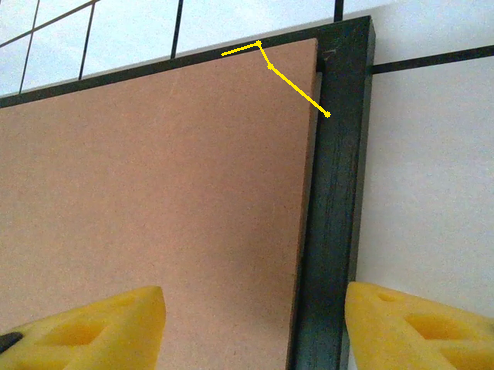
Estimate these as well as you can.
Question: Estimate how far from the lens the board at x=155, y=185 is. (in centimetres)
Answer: 15.7

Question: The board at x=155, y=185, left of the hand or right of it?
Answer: left

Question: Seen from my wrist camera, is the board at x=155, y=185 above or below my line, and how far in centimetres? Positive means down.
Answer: -0.4

